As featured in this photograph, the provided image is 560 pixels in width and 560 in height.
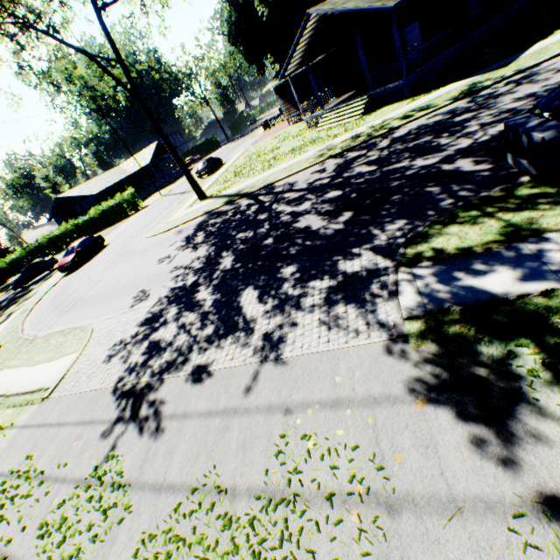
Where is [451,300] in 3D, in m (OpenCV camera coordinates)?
(2.72, 0.33, 4.43)

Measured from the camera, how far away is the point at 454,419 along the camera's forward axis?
10.7 feet

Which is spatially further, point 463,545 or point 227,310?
point 227,310

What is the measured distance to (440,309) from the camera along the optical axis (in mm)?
4402

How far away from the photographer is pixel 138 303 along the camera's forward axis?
35.7ft

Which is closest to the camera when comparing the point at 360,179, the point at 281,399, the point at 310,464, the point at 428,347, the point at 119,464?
the point at 310,464

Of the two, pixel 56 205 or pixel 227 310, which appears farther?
pixel 56 205

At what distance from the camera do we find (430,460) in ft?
10.1

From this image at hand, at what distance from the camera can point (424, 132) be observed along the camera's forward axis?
439 inches

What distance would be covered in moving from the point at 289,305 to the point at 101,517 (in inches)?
187

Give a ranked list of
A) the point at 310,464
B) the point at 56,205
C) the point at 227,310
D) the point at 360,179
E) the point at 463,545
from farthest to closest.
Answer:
the point at 56,205, the point at 360,179, the point at 227,310, the point at 310,464, the point at 463,545

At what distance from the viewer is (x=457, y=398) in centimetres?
343

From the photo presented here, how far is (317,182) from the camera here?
40.9 ft

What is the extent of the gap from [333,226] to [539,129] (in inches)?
185

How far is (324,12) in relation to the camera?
16.8m

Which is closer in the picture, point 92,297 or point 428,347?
point 428,347

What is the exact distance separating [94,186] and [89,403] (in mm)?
49194

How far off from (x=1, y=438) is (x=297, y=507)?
9.18 metres

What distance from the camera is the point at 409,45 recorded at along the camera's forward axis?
19438 millimetres

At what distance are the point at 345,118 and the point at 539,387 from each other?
2109cm

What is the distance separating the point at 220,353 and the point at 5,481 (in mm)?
5443

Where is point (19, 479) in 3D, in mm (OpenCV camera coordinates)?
(-5607, 4288, 6031)

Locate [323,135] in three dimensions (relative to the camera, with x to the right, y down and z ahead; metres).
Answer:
(3.14, -10.51, 20.33)
